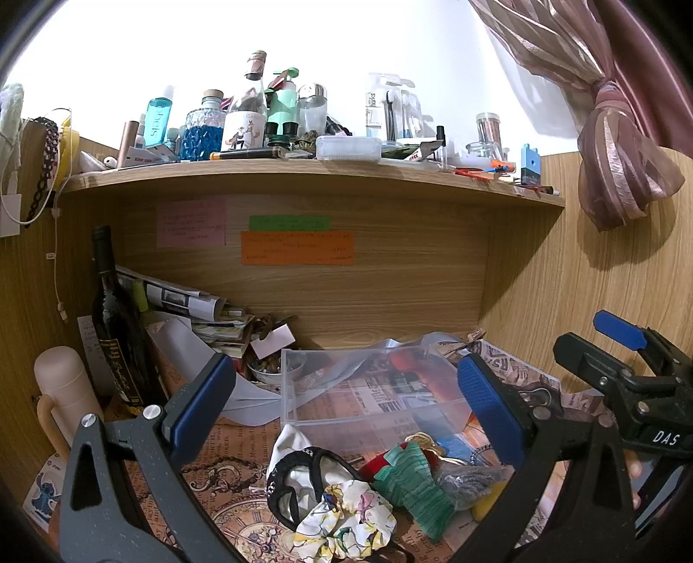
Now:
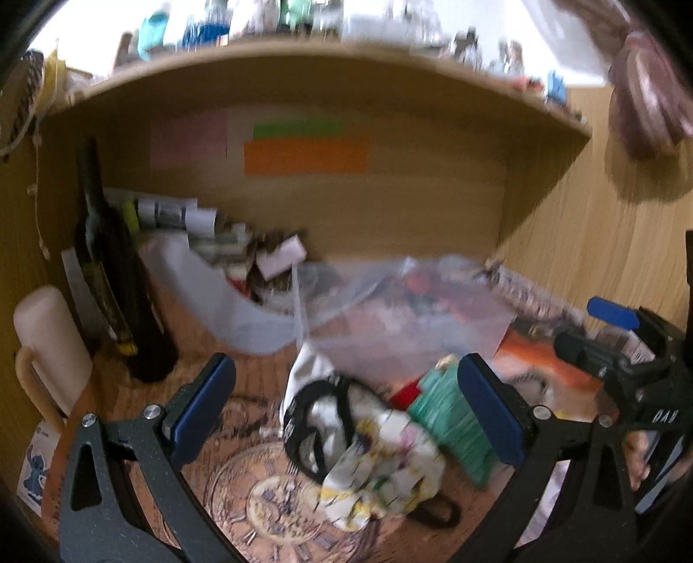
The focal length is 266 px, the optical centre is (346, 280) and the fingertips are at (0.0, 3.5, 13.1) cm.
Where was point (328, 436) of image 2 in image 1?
[304, 495]
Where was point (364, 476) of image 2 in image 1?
[330, 527]
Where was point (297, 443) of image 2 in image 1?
[277, 499]
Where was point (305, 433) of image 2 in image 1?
[284, 492]
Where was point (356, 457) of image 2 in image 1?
[324, 512]
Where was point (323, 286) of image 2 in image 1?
[311, 366]
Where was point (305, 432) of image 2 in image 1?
[283, 491]
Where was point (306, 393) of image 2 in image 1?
[286, 461]
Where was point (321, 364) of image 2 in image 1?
[299, 440]
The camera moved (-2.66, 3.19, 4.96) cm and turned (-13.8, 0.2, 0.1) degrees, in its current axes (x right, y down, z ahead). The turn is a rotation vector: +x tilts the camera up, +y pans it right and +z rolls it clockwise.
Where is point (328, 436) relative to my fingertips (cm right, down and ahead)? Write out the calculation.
Match in image 1: (304, 495)
Lens distortion: too large to triangulate
Estimated depth ~ 17.5 cm
Right of the camera ~ -1.3 cm
Down from the camera ~ 11.8 cm
From the fingertips = (right, down, depth) - fingertips = (-1.3, 11.8, 17.5) - (0.0, 3.5, 13.1) = (-1.3, 8.3, 4.4) cm
Between the fingers? no
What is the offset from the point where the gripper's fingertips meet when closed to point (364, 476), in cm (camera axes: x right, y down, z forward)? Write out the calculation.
Match in image 1: (330, 527)
Lens distortion: too large to triangulate
Estimated depth ~ 14.7 cm
Right of the camera ~ 1.3 cm
Down from the camera ~ 13.6 cm
From the fingertips = (right, down, depth) - fingertips = (1.3, 13.6, 14.7) - (0.0, 3.5, 13.1) = (1.3, 10.1, 1.6) cm
Between the fingers? no
